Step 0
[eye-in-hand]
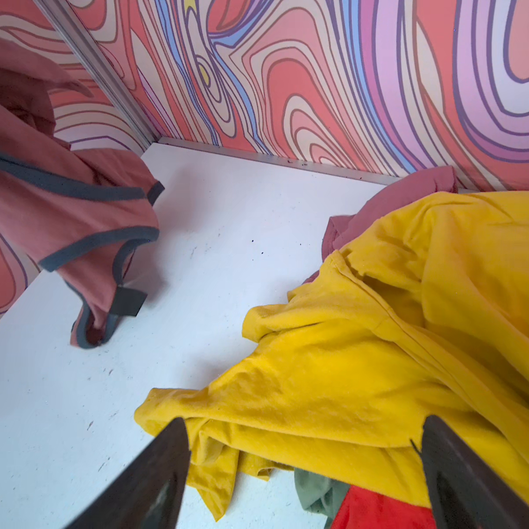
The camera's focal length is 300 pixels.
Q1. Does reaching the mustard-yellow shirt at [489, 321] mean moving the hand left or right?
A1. Right.

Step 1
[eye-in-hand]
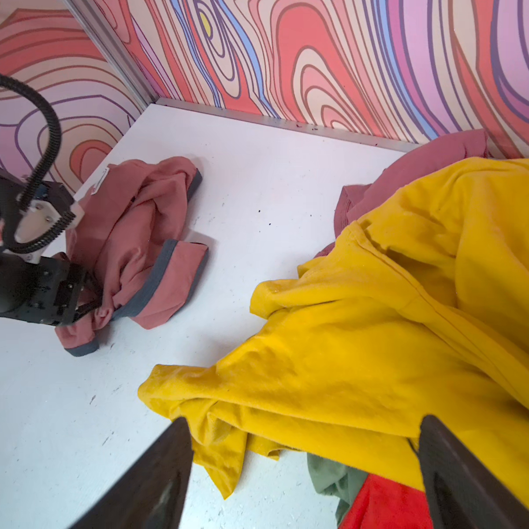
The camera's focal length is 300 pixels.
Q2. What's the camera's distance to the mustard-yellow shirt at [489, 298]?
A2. 189 millimeters.

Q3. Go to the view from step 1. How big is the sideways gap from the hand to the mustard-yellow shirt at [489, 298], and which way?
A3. Right by 124 millimeters.

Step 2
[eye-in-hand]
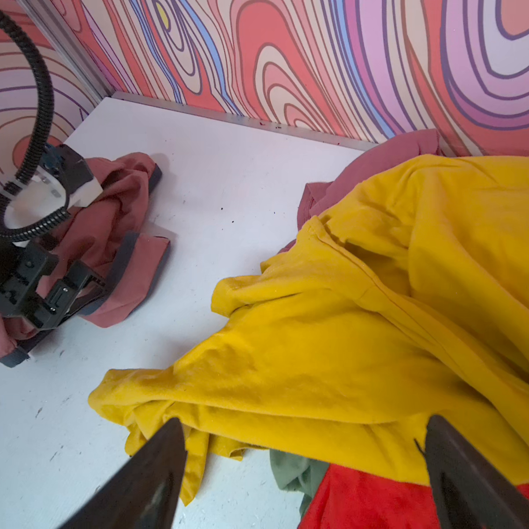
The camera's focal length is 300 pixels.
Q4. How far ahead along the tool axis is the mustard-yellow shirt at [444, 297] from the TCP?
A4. 104 millimeters.

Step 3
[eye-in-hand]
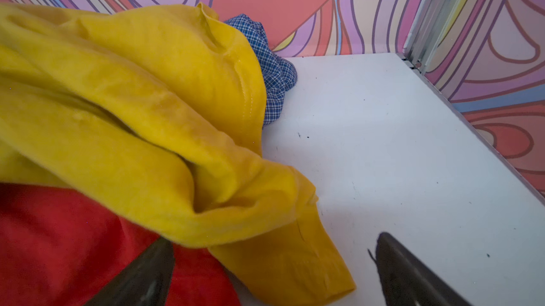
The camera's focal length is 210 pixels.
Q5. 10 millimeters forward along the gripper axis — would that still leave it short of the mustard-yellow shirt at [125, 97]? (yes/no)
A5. Yes.

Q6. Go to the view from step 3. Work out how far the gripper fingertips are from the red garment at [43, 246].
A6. 105 millimeters.

